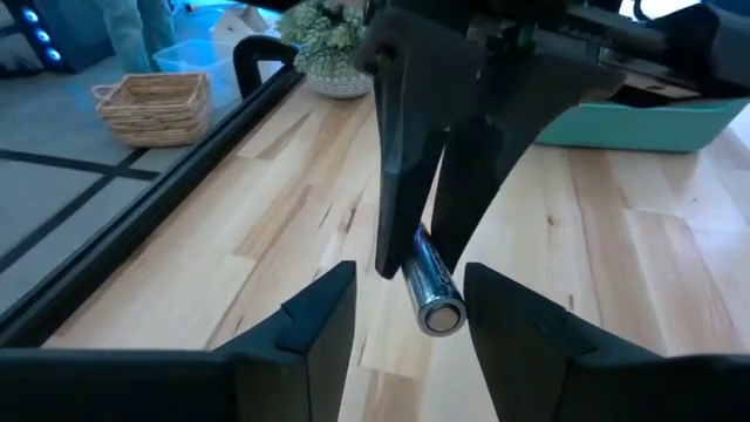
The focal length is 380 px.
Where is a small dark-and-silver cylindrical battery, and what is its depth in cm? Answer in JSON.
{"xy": [438, 304], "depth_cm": 10.3}
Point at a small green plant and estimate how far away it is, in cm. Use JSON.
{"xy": [321, 27], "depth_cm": 37.0}
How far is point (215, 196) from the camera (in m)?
0.325
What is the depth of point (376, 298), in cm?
24.6
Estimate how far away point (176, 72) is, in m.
2.045
